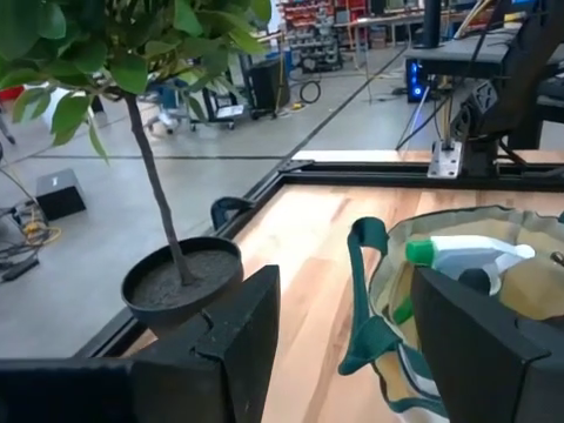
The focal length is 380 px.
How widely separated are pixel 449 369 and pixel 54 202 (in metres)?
3.55

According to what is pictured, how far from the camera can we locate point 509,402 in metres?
0.06

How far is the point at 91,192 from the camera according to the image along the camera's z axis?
352.1 cm

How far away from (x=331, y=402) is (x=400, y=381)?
5.77 inches

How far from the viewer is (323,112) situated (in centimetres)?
450.6

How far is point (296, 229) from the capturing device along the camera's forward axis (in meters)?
0.61

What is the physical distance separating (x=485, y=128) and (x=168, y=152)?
397.0 centimetres

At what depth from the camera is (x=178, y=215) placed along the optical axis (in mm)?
2793

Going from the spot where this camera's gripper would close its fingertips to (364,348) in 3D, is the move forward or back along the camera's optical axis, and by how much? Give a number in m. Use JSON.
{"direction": "forward", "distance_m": 0.102}

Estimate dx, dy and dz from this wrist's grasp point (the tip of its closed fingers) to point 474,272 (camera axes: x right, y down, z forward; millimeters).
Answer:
(103, 18, 124)

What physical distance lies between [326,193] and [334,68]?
5.67 m

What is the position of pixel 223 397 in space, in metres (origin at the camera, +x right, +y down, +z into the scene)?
(-0.009, 0.029, 0.060)

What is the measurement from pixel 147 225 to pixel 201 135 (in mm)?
2038

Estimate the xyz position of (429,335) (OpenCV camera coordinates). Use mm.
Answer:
(36, 30, 90)

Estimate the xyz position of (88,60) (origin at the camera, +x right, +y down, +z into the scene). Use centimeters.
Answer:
(-10.9, -8.5, 22.4)

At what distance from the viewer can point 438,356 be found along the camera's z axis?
86 millimetres

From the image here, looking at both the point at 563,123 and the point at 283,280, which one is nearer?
the point at 283,280

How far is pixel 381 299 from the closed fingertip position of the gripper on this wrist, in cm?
15.3

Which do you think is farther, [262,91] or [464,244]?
[262,91]

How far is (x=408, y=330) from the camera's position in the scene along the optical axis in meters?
0.23

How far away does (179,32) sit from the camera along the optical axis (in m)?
0.25

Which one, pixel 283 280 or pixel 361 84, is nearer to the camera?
pixel 283 280

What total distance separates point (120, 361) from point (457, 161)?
0.72m

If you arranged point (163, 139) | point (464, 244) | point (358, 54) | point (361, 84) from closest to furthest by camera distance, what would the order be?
point (464, 244) < point (163, 139) < point (361, 84) < point (358, 54)

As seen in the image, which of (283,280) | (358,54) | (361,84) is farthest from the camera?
(358,54)

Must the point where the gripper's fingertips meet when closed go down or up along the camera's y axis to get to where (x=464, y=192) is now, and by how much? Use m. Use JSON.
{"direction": "up", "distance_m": 0.053}

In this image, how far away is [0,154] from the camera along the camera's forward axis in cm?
322.9
